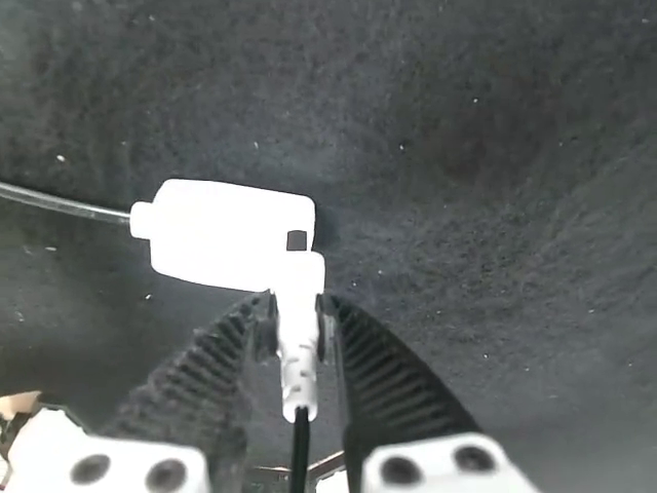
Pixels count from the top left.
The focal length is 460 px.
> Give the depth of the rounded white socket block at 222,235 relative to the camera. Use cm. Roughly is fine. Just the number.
15
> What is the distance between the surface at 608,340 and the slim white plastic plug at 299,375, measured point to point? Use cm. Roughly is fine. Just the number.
15
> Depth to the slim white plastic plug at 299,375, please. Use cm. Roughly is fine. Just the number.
12
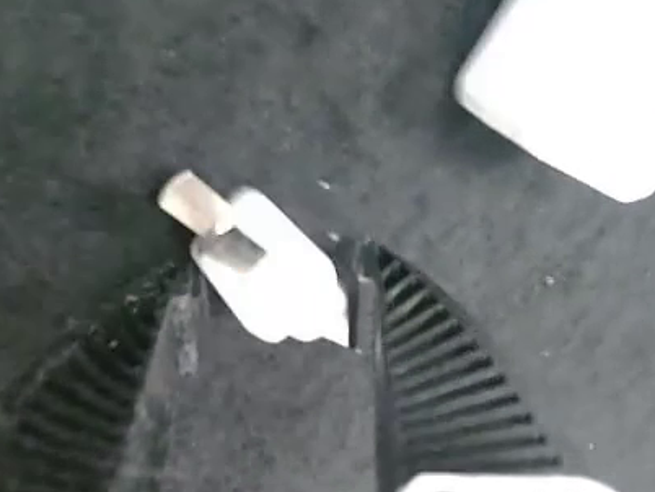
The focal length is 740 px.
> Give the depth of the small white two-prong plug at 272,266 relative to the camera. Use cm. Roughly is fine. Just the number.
12
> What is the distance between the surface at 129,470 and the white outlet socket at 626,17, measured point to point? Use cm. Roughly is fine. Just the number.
9
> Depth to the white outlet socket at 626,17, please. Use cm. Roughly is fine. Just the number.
10
